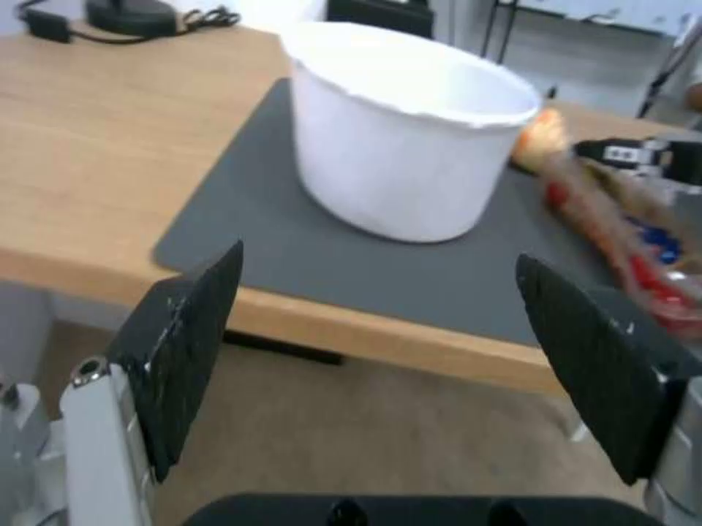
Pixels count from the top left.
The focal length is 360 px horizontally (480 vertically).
[INFO] lens-to-surface at (396, 283) distance (cm): 25.4
[INFO] distant one of the surface at (400, 475), the surface at (461, 153): surface at (400, 475)
[INFO] depth to the surface at (517, 31) (cm): 272.5
[INFO] the surface at (227, 46) distance from lens (cm): 61.8
